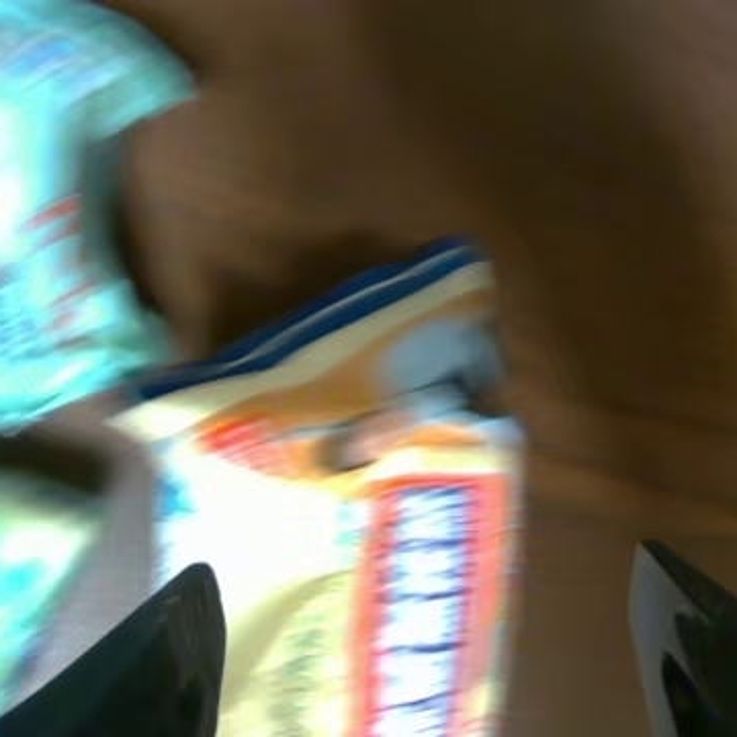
| lateral correction for the packet at pixel (334, 439) | left |
| the packet at pixel (334, 439) depth along approach from fingertips | 0.083 metres |
